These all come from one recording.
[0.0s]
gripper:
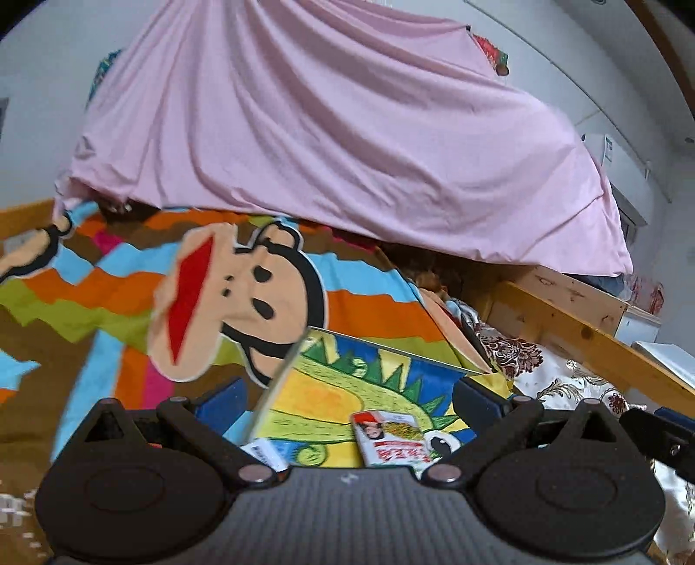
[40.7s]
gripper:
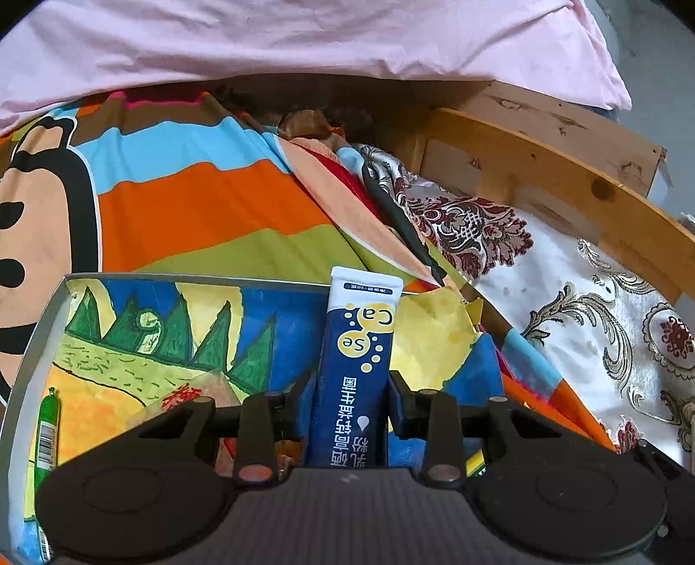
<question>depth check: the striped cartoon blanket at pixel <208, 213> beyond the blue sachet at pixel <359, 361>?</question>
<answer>Yes</answer>
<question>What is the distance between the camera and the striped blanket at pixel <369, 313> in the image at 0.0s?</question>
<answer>55.7 centimetres</answer>
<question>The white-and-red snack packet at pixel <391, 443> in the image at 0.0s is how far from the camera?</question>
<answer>34.6 centimetres</answer>
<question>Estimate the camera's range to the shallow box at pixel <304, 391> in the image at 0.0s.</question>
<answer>42.6 centimetres</answer>
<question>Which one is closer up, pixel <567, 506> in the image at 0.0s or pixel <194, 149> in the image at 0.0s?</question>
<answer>Pixel <567, 506> in the image at 0.0s</answer>
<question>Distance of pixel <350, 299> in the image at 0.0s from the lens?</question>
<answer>56.4 centimetres</answer>
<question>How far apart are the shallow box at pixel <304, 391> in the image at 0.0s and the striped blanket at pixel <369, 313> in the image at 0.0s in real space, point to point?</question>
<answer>19.2 centimetres</answer>
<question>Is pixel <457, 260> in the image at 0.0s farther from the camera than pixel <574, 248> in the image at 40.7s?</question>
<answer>Yes</answer>
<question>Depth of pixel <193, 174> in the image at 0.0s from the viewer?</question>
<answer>62.6 centimetres</answer>
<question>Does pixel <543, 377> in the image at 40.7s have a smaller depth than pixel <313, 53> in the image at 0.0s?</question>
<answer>Yes</answer>
